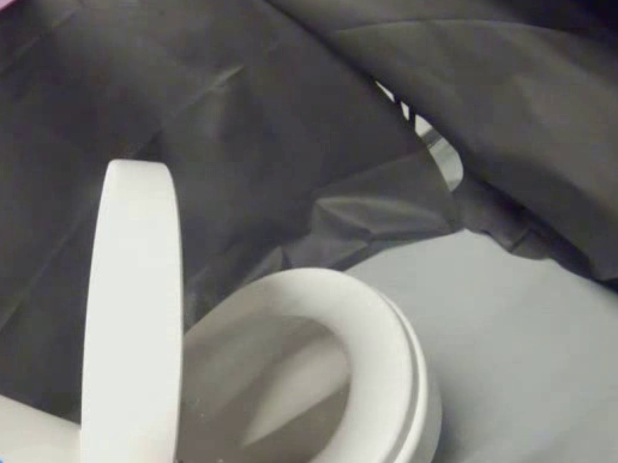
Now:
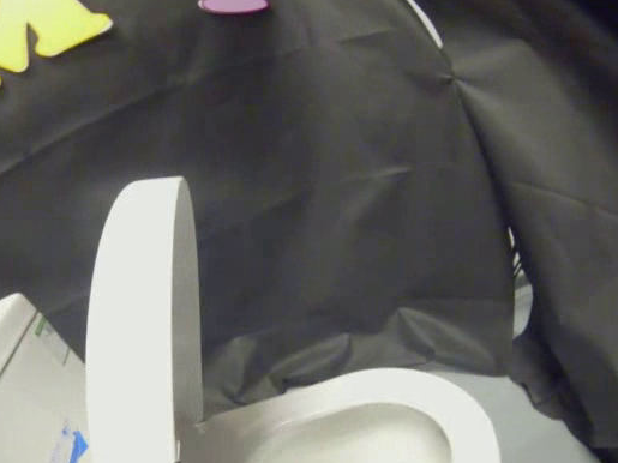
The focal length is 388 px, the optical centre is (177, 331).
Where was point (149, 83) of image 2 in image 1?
out of view
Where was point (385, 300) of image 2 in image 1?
[297, 199]
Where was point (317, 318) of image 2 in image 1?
[239, 247]
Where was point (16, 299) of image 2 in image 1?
out of view
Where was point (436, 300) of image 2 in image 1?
[349, 182]
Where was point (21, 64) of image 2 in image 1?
out of view
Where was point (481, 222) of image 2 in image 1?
[346, 85]
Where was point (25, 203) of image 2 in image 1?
out of view
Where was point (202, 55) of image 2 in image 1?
out of view
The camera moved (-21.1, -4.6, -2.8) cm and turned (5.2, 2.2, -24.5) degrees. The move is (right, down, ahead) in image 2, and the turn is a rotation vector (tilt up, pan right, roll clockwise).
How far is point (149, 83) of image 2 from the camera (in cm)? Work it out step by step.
Same point in image 1: out of view, so can't triangulate
Depth: about 65.7 cm
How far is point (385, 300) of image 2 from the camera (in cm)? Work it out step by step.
Same point in image 1: (297, 199)
Lens distortion: too large to triangulate
Depth: about 101.9 cm
